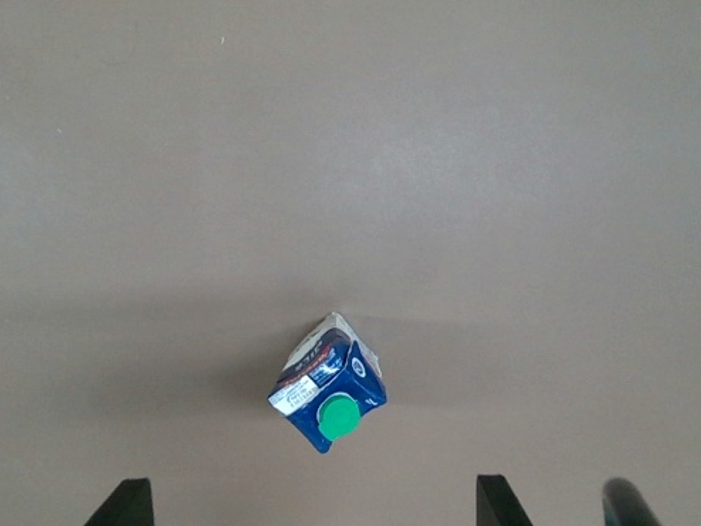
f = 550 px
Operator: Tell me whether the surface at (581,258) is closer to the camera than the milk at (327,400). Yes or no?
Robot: No.
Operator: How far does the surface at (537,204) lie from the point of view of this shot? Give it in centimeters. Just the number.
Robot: 62.2
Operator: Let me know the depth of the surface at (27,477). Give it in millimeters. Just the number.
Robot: 640
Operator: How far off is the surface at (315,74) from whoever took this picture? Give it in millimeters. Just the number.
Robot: 607
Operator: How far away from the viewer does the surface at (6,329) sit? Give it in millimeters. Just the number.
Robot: 624
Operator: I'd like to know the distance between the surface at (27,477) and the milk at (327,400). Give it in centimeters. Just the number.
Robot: 44.5
